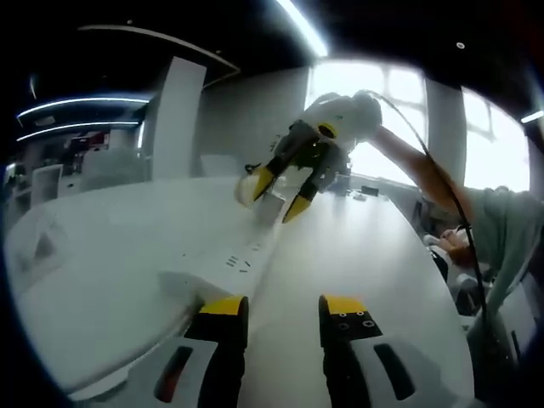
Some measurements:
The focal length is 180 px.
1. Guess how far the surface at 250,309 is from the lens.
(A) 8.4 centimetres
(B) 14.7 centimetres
(B) 14.7 centimetres
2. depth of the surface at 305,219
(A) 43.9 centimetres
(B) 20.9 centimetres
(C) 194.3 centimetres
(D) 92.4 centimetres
(A) 43.9 centimetres
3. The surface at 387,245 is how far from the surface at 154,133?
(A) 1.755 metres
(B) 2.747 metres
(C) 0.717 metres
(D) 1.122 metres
(B) 2.747 metres
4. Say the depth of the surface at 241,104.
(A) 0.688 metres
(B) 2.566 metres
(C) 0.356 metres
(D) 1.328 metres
(B) 2.566 metres
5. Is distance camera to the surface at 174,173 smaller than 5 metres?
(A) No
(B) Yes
(B) Yes
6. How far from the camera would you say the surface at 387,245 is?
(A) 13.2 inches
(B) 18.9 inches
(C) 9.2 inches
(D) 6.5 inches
(A) 13.2 inches
